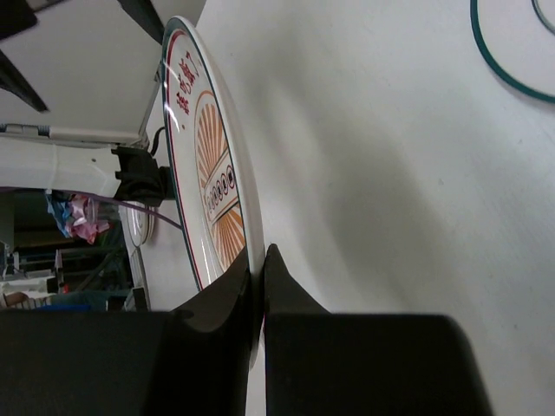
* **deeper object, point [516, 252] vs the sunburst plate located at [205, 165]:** point [516, 252]
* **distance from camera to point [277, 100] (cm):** 44.3
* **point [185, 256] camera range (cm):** 69.5
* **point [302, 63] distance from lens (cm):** 40.4
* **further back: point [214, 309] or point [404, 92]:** point [404, 92]
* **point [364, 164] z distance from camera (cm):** 33.5
